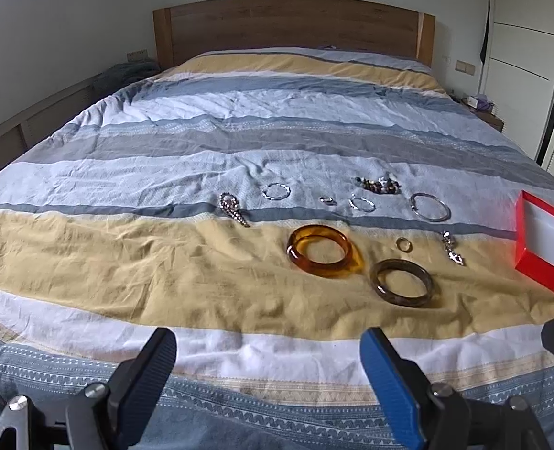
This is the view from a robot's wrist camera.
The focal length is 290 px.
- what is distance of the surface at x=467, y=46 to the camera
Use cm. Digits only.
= 152.3
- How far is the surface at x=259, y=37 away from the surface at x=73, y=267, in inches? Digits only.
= 72.0
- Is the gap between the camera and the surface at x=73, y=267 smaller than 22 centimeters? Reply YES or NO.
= NO
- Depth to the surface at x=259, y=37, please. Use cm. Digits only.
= 161.7
